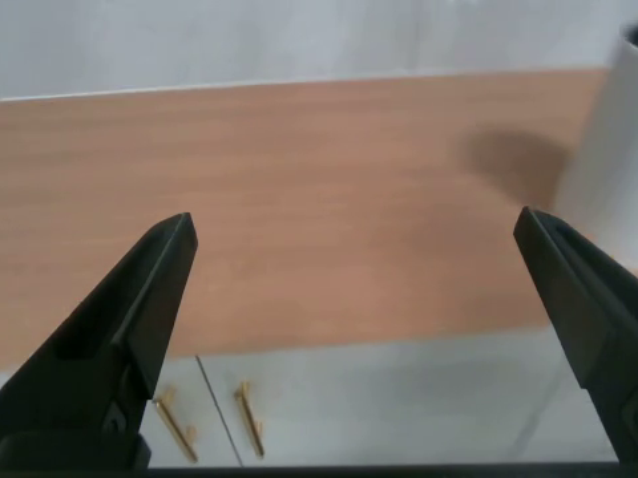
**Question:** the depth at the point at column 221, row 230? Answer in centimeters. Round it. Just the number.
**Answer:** 51

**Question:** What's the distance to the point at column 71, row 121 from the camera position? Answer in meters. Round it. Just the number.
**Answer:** 0.73

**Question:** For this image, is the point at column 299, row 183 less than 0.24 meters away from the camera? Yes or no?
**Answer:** No.

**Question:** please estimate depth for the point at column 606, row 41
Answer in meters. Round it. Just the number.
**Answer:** 0.84

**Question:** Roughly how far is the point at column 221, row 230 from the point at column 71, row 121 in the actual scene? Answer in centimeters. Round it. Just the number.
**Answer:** 43

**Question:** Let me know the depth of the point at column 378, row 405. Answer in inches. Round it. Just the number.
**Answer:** 20

